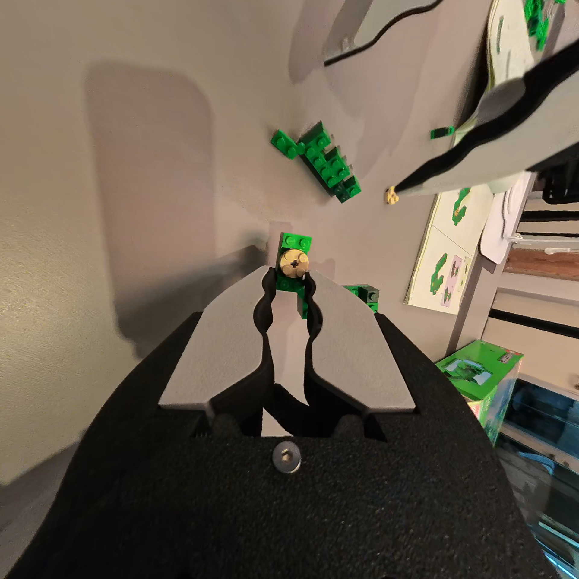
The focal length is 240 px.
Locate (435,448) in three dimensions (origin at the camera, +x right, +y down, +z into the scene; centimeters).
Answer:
(3.3, 3.6, 5.4)

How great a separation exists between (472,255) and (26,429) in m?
0.506

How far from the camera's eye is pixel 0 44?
3.15 inches

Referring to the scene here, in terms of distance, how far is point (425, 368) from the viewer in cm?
7.3

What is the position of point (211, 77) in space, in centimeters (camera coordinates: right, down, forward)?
(-3.8, -10.3, 11.9)

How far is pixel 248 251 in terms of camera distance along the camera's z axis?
151 millimetres

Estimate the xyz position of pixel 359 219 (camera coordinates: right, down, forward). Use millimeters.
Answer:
(59, -60, 208)

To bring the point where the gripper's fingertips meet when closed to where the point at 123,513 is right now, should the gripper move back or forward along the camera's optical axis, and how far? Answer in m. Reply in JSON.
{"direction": "back", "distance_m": 0.101}

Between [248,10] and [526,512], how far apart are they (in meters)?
4.346

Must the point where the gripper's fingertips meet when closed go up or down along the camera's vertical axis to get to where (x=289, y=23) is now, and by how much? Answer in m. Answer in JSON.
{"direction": "up", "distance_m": 0.138}

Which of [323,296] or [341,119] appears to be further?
[341,119]

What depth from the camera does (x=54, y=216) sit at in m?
0.096

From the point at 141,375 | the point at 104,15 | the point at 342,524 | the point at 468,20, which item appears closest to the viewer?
the point at 342,524

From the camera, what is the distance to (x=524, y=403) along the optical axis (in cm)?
292.2

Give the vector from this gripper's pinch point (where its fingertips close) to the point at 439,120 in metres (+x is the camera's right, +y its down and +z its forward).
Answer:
(0.153, -0.163, 0.105)

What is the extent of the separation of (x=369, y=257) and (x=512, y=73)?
0.350m

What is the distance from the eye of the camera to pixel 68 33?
8.8 centimetres

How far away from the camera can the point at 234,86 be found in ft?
0.411

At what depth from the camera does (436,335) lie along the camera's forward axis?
1.237 ft

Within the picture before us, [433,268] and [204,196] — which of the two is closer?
[204,196]

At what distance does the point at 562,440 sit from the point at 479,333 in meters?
3.706

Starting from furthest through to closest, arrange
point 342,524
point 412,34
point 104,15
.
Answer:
point 412,34 > point 104,15 > point 342,524

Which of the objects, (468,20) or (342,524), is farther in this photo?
(468,20)

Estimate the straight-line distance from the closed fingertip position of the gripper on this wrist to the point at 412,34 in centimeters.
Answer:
22.5

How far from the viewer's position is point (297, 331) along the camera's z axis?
19.3 centimetres

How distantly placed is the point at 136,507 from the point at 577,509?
5655 mm

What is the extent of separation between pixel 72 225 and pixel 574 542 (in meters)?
6.280
